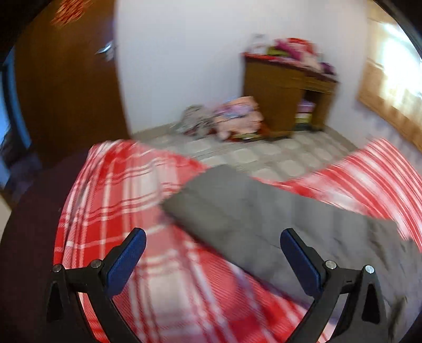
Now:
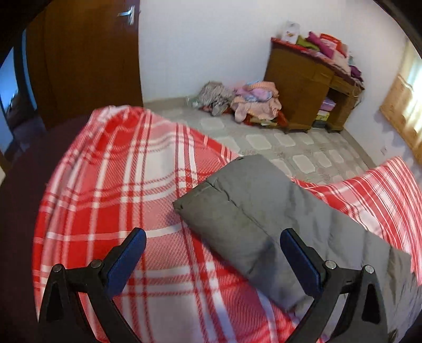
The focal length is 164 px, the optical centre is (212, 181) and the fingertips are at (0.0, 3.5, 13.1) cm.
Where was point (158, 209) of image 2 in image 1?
[152, 213]
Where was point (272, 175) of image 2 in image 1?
[234, 178]
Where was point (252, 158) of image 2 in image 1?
[219, 167]
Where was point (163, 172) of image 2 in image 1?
[153, 187]
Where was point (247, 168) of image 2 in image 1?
[214, 175]
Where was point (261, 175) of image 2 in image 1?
[225, 179]
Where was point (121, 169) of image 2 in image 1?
[121, 190]
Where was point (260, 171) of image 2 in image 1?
[225, 176]
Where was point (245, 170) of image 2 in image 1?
[213, 176]
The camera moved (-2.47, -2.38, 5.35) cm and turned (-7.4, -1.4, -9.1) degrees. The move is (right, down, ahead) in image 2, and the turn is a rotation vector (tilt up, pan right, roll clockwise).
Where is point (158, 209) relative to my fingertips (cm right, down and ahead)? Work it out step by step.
Same point in image 1: (152, 213)
Lens distortion: small
Corrected for the turn = (152, 213) rotated by (7.4, 1.4, 9.1) degrees = (155, 182)
Parallax in y = 182 - 209 = -27 px
Pixels from centre = 182 - 181 = 1 px
Depth = (focal length × move down - pixels from centre × move ahead) / parallax = (164 × (-2.38) - 1 × 5.35) / (-27) = (-390.32 - 5.35) / (-27) = -395.67 / (-27) = 14.7 cm
Right of the camera ≈ -5.1 cm
Down from the camera ≈ 2.6 cm
Offset = (right, down, depth) - fingertips = (-5.1, 2.6, 14.7) - (0.0, 3.5, 13.1) = (-5.1, -0.9, 1.6) cm
Is that point where the fingertips would close? no
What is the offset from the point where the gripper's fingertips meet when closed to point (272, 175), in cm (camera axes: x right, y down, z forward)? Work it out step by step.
Same point in image 1: (234, 178)
Lens distortion: too large to triangulate
Estimated depth ≈ 17.1 cm
Right of the camera ≈ 6.5 cm
Down from the camera ≈ -0.7 cm
Offset = (right, down, depth) - fingertips = (6.5, -0.7, 17.1) - (0.0, 3.5, 13.1) = (6.5, -4.2, 4.0) cm
Is that point where the fingertips would close? no
